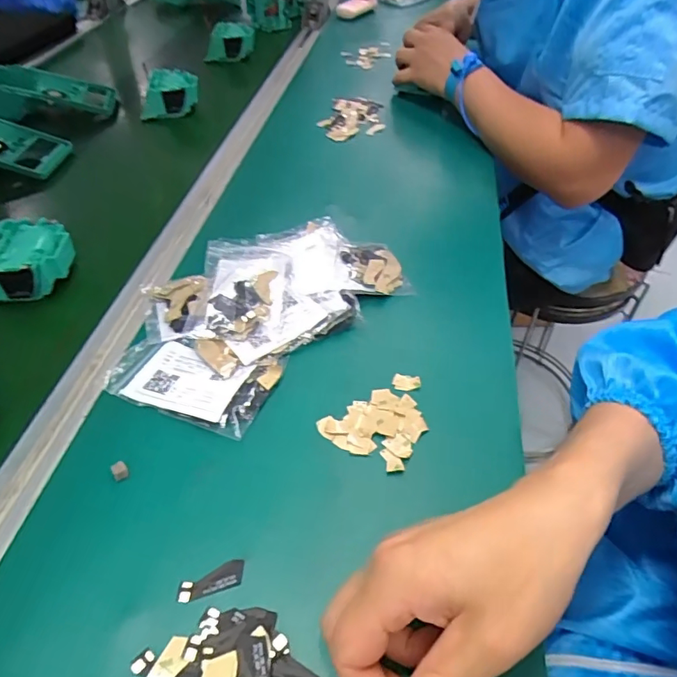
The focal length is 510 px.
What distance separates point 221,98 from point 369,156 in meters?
0.51

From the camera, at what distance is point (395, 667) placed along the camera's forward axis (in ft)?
0.79

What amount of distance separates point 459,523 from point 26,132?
2.173 ft

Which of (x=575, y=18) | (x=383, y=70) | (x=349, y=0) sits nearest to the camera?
(x=575, y=18)

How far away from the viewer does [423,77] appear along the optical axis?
0.71 meters

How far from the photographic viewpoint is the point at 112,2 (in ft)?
3.25

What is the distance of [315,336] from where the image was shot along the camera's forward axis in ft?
1.32

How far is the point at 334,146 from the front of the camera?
0.66 meters

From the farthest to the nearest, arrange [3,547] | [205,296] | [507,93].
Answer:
1. [507,93]
2. [205,296]
3. [3,547]

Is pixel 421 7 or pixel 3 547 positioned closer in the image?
pixel 3 547

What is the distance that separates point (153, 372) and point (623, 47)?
50.6 cm

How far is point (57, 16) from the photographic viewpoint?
92.0cm

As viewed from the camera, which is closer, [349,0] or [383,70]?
[383,70]

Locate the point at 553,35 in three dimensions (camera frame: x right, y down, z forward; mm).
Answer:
(235, -330, 551)

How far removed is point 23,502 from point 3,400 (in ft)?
0.42

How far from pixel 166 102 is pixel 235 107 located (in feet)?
1.36

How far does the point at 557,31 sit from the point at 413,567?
22.90 inches

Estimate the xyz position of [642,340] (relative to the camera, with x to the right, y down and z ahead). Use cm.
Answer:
(20.0, 0.1, 33.3)

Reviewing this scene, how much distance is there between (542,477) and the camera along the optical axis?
0.24m

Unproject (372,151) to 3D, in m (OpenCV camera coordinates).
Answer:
(0.045, -0.248, 0.670)

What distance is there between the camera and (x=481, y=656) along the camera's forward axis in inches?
7.85

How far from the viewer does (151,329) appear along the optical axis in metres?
0.41

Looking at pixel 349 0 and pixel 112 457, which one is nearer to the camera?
pixel 112 457
